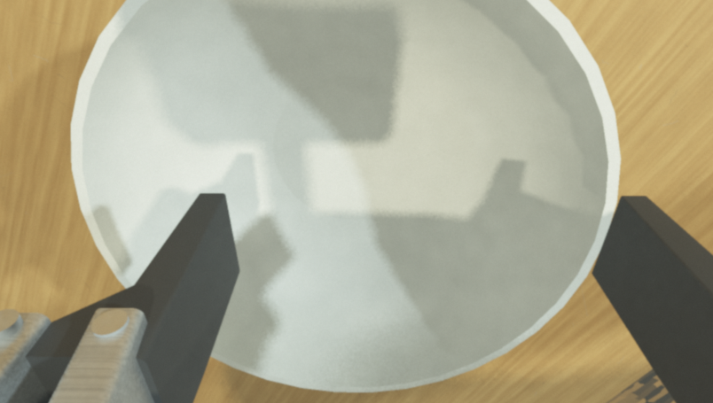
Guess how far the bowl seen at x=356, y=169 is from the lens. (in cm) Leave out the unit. 18
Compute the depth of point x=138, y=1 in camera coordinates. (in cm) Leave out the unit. 10
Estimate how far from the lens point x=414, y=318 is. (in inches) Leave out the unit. 7
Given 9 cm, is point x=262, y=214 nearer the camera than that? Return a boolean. false
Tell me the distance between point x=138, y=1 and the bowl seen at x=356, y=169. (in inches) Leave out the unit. 4
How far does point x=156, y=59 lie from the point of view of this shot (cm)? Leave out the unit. 13
